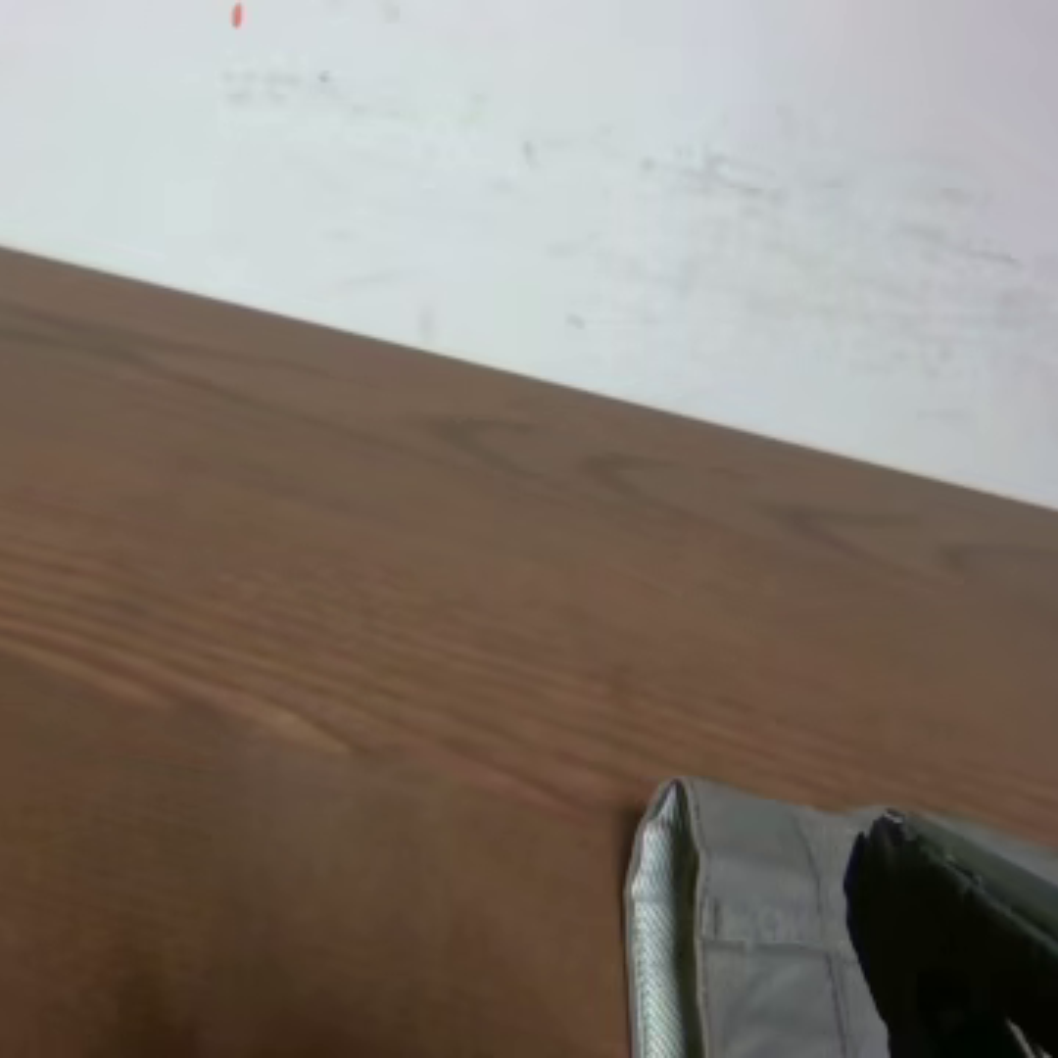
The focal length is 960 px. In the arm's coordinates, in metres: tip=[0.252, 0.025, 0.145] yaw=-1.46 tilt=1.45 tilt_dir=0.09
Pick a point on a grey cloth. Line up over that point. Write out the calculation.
Grey cloth: at (747, 988)
Where the gripper would land: below the picture
Offset right in the picture ≈ 0.132 m
Offset up in the picture ≈ 0.093 m
Picture right, in the arm's axes = (cos(yaw), sin(yaw)) = (cos(-1.46), sin(-1.46)) = (0.111, -0.994)
Picture up, in the arm's axes = (-sin(yaw), cos(yaw)) = (0.994, 0.111)
Move = offset right × picture right + offset up × picture up = 0.132 × (0.111, -0.994) + 0.093 × (0.994, 0.111) = (0.107, -0.121) m
Target = tip + move = (0.252, 0.025) + (0.107, -0.121) = (0.359, -0.096) m
Length of the move = √(0.107² + (-0.121)²) = 0.162 m
Already lined up (within 0.02 m)? 0.162 ≥ 0.02, so no
